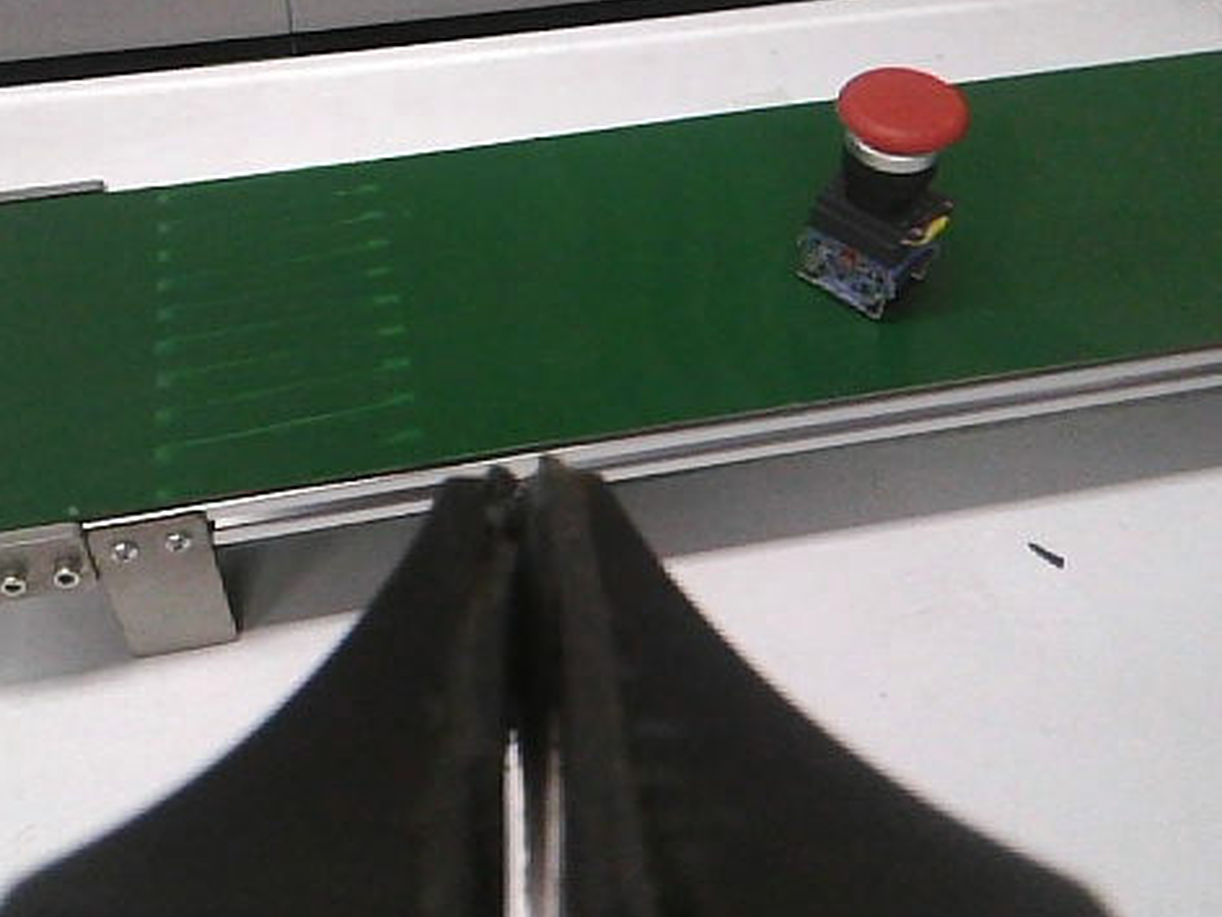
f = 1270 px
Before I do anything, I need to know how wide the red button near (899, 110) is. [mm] Roughly 38 mm.
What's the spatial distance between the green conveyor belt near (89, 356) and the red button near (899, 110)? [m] I'd say 0.271 m.
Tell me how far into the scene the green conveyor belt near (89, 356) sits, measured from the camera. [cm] Close to 41.8 cm.
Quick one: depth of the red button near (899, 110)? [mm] It's about 399 mm away.
